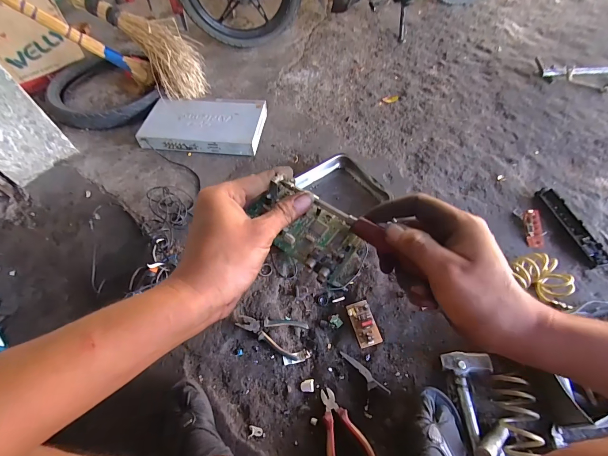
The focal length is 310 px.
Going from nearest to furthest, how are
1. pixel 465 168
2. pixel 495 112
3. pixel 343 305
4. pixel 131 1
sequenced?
pixel 343 305 < pixel 465 168 < pixel 495 112 < pixel 131 1

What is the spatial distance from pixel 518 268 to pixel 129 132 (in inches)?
53.18

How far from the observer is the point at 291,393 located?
2.287ft

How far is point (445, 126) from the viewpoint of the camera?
1149 mm

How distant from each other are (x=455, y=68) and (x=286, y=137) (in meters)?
0.831

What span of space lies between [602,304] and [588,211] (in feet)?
1.137

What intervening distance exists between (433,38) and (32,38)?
1.728 metres

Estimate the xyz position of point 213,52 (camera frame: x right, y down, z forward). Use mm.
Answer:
(-434, -843, 1472)

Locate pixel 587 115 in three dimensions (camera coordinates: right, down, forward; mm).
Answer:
(1034, -410, 1118)

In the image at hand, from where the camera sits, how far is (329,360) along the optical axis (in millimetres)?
737

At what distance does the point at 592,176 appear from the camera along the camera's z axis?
39.06 inches

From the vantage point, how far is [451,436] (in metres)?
0.595

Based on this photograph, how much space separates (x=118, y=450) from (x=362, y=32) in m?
1.826

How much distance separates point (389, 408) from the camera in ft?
2.193

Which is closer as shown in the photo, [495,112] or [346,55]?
[495,112]

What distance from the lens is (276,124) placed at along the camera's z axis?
117.8 cm

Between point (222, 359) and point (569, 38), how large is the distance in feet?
6.413

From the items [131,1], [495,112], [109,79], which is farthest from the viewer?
[131,1]

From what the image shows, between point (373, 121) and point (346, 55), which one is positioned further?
point (346, 55)

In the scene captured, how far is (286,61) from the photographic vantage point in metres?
1.417

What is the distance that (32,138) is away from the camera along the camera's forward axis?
3.240ft

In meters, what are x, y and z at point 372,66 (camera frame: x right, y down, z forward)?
(0.307, -0.723, 1.373)

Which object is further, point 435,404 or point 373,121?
point 373,121
